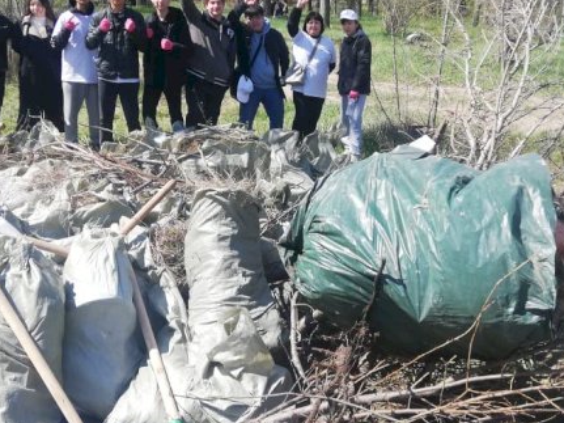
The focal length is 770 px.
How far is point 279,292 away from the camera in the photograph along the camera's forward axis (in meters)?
3.72

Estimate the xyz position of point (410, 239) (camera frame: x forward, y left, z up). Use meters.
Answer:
(2.81, -0.46, -0.10)

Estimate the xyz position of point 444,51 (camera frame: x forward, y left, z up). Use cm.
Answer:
(519, -109, 108)

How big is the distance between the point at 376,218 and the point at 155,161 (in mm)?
2309

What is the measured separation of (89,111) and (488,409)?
489 centimetres

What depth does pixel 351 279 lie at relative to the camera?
9.52 ft

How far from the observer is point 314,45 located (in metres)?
7.22

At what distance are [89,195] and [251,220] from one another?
1.24 m

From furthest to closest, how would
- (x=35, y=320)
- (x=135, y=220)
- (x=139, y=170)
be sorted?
(x=139, y=170)
(x=135, y=220)
(x=35, y=320)

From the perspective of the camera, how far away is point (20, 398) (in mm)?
3099

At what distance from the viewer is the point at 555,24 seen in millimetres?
4800

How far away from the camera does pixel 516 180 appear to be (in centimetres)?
274

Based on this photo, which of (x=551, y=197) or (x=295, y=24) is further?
(x=295, y=24)

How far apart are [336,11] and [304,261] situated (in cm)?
2924

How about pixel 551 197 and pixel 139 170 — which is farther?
pixel 139 170

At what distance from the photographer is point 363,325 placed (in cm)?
297

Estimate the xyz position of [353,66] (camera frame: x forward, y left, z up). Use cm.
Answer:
(737, -69, 139)

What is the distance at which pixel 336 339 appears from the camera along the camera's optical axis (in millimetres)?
3287

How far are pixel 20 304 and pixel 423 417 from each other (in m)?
1.69

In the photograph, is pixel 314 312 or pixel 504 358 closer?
pixel 504 358

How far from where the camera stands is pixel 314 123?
7526mm

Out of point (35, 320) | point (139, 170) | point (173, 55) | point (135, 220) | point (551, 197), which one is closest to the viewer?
point (551, 197)

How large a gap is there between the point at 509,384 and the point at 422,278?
52 cm
